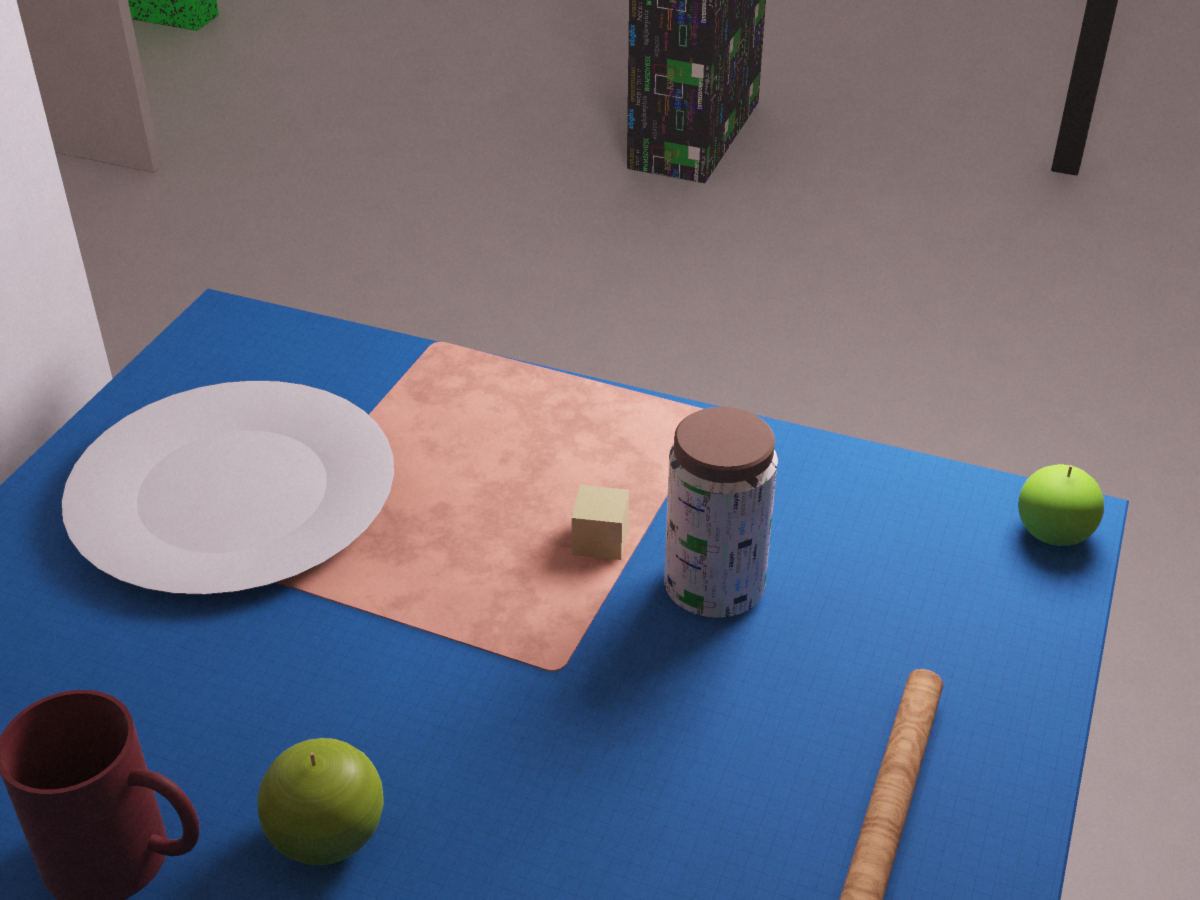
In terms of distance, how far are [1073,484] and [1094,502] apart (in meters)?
0.021

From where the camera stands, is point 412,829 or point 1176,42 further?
point 1176,42

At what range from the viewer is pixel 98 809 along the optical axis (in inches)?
34.70

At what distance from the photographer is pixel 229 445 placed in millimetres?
1270

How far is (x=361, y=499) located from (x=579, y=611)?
0.207 m

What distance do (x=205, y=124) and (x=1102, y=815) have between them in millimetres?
2442

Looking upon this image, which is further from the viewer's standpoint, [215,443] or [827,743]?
[215,443]

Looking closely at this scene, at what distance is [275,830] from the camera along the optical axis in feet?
3.021

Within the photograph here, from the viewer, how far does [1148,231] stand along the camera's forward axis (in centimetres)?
306.7

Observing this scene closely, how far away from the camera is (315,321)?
1.420 meters

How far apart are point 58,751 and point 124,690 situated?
0.128 metres

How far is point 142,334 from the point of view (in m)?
2.786

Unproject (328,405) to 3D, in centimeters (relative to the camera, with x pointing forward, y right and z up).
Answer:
(129.6, -23.2, 3.8)

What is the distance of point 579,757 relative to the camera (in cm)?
102.2

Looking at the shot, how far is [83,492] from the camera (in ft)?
3.967

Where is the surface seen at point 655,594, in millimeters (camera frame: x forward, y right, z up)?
(1142, 42, -109)

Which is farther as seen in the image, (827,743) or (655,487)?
(655,487)
